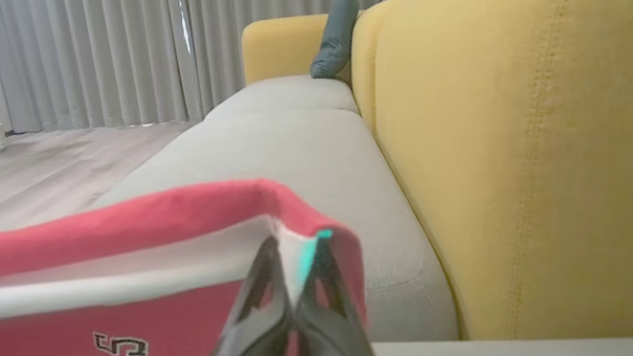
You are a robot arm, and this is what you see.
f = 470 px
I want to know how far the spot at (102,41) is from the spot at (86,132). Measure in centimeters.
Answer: 71 centimetres
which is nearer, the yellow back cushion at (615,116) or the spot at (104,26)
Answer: the yellow back cushion at (615,116)
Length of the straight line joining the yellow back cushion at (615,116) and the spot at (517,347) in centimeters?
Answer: 20 centimetres
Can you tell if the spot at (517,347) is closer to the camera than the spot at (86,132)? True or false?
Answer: true
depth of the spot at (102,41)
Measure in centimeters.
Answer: 360 centimetres
